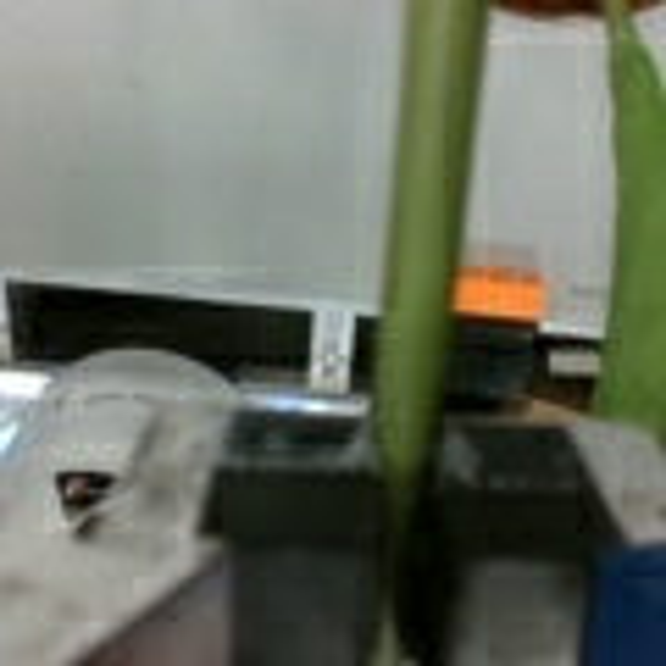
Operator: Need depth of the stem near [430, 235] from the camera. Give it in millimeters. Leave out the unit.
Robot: 64
